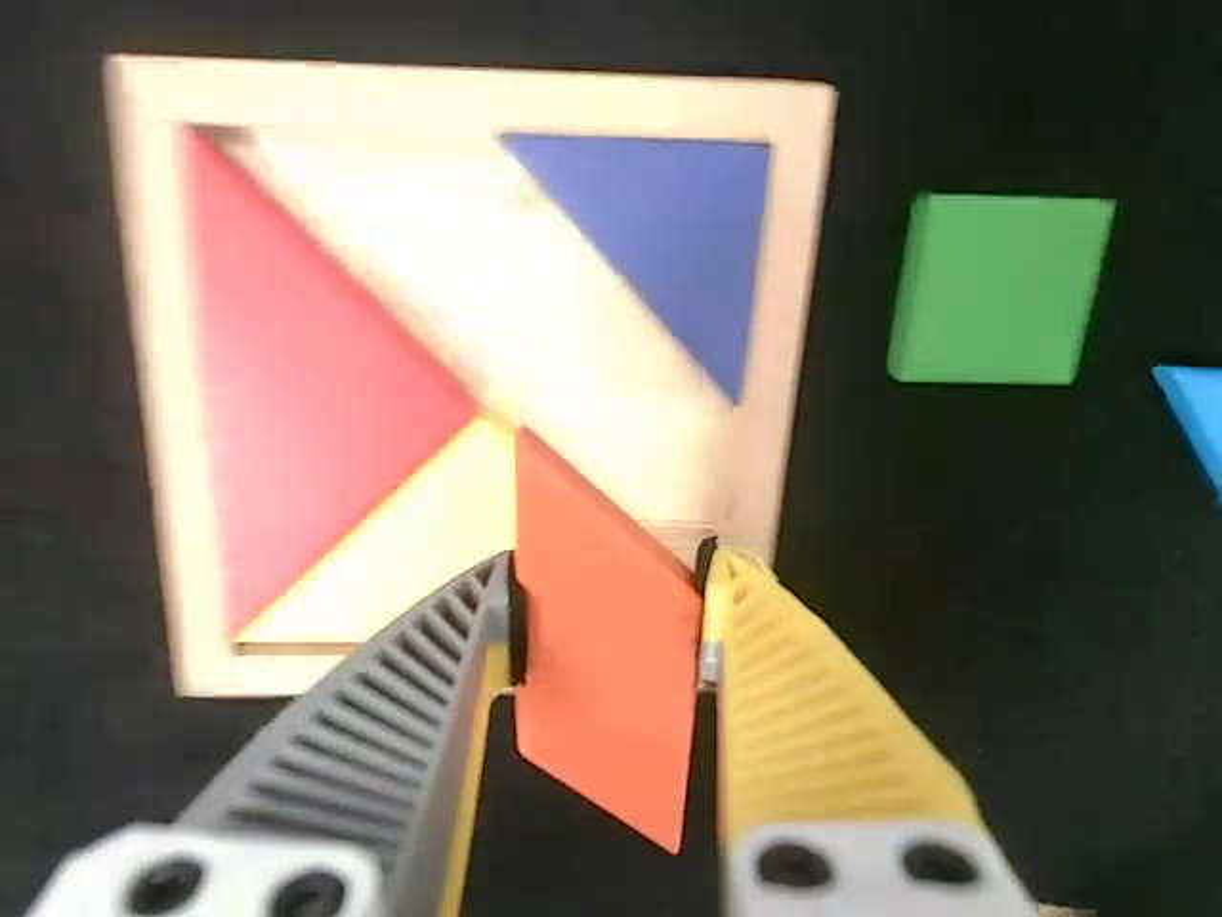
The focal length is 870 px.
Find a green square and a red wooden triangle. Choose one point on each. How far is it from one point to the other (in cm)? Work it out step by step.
Green square: at (999, 277), depth ≈ 16.3 cm
Red wooden triangle: at (329, 402), depth ≈ 16.2 cm
Offset in the image plane ≈ 12.7 cm
Depth offset = 16.3 − 16.2 = 0.1 cm
Straight-line distance = √(offset in the image plane² + depth offset²) = √(12.7² + 0.1²) = 12.7 cm
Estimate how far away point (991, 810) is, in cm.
21.0
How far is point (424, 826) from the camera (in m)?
0.082
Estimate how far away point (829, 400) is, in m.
0.176
